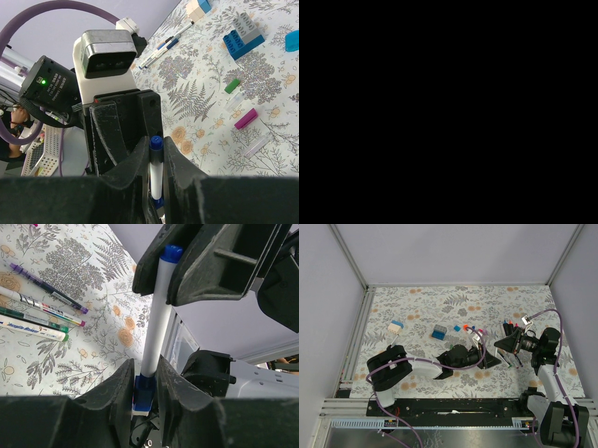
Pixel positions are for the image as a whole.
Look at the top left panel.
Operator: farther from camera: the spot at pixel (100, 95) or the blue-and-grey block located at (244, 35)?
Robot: The blue-and-grey block located at (244, 35).
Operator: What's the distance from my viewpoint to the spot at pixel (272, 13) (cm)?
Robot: Approximately 39.1 centimetres.
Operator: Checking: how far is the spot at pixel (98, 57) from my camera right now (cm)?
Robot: Approximately 16.5 centimetres.
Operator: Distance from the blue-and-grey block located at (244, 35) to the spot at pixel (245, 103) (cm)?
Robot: Approximately 13.1 centimetres.
